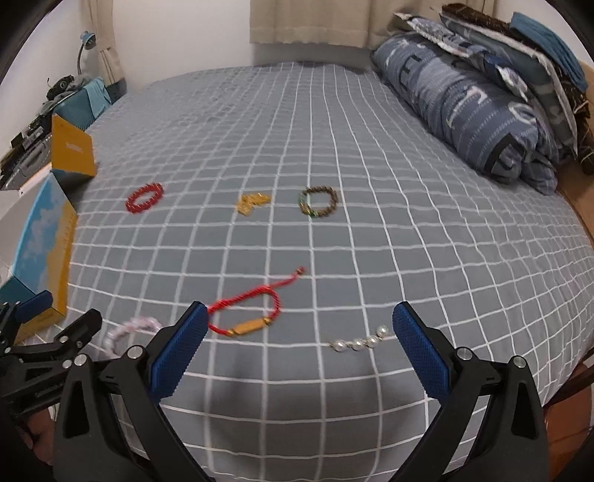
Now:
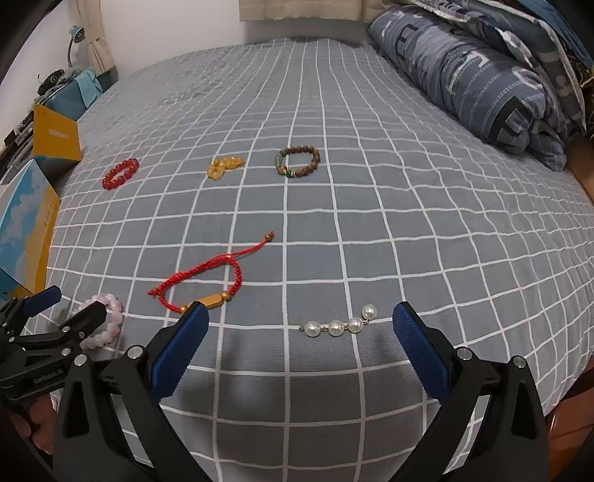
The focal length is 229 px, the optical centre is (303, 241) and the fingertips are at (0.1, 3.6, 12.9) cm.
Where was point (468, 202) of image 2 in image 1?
[462, 237]
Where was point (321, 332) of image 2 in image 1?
[346, 348]
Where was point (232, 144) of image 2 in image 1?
[256, 179]
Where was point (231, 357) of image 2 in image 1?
[275, 370]
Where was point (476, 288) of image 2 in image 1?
[466, 311]
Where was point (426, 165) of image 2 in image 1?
[427, 203]
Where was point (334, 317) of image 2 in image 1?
[356, 336]
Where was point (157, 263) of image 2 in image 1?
[199, 291]
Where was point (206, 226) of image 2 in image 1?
[243, 259]
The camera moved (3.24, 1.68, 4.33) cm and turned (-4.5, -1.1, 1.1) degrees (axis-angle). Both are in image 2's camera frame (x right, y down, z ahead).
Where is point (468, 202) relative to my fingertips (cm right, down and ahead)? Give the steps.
Same point in image 1: (462, 237)
Lens distortion: too large to triangulate
Estimated depth ≈ 22.9 cm
Right of the camera ≈ 20.5 cm
Down from the camera ≈ -4.8 cm
Offset = (right, down, depth) - fingertips = (20.5, -4.8, 22.9) - (0.1, 3.6, 12.9) = (20.4, -8.4, 10.0) cm
If I closed now, would that point be between the fingertips? no
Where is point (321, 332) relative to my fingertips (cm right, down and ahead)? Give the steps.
Same point in image 1: (346, 348)
Lens distortion: too large to triangulate
Estimated depth ≈ 15.8 cm
Right of the camera ≈ 1.3 cm
Down from the camera ≈ 6.7 cm
Offset = (right, down, depth) - fingertips = (1.3, 6.7, 15.8) - (0.1, 3.6, 12.9) = (1.2, 3.1, 2.9) cm
If I closed now, would that point be between the fingertips? no
